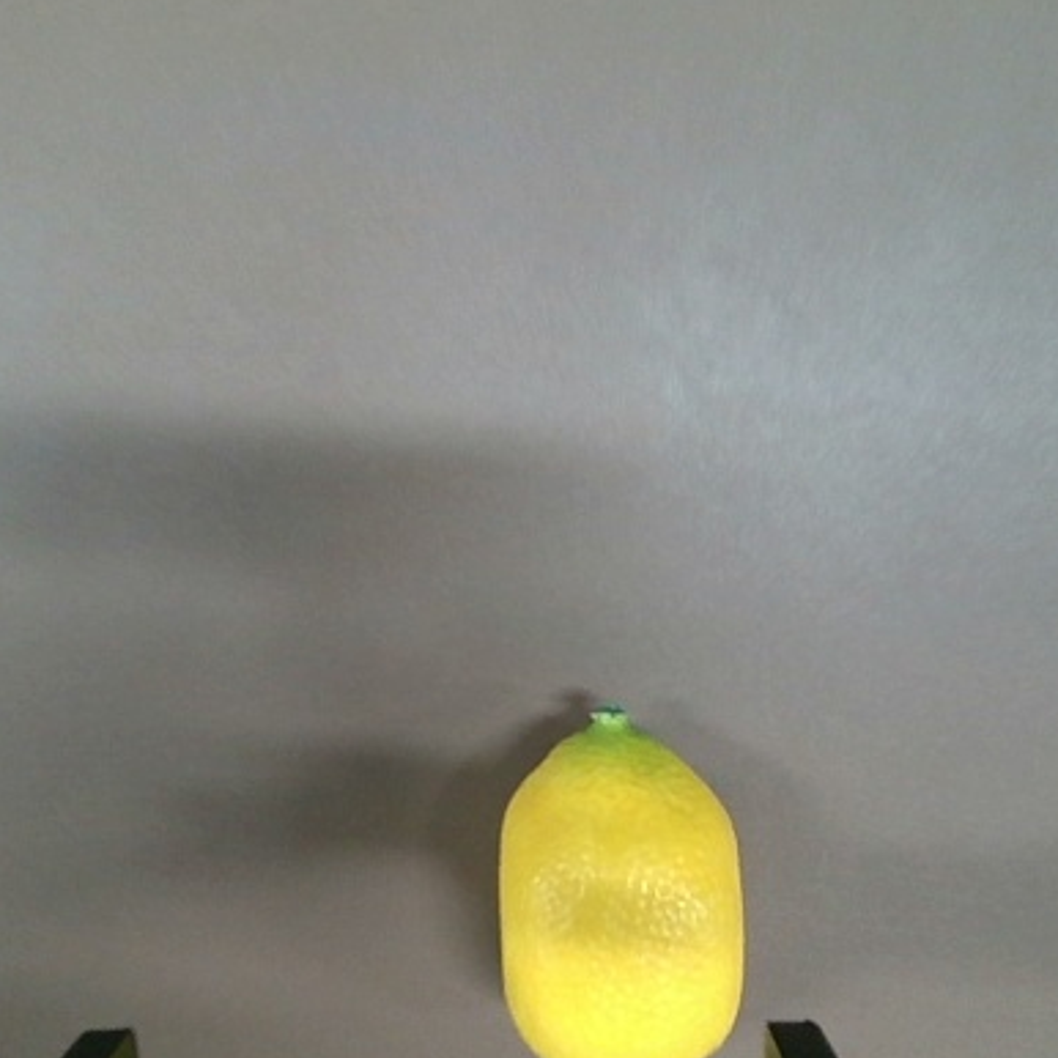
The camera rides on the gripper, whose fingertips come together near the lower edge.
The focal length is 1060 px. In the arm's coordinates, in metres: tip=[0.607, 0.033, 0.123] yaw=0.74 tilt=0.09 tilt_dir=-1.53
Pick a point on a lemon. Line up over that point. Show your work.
Lemon: at (618, 845)
Going straight down, the gripper lands at: (494, 846)
Error right in the picture ≈ 0.028 m
Error up in the picture ≈ 0.004 m
Picture right, in the arm's axes = (cos(yaw), sin(yaw)) = (cos(0.74), sin(0.74)) = (0.738, 0.674)
Picture up, in the arm's axes = (-sin(yaw), cos(yaw)) = (-0.674, 0.738)
Move = error right · picture right + error up · picture up = 0.028 · (0.738, 0.674) + 0.004 · (-0.674, 0.738) = (0.018, 0.022) m
Target = tip + move = (0.607, 0.033) + (0.018, 0.022) = (0.625, 0.055) m
Length of the move = √(0.018² + 0.022²) = 0.028 m
Lined up already (within 0.02 m)? 0.028 ≥ 0.02, so no
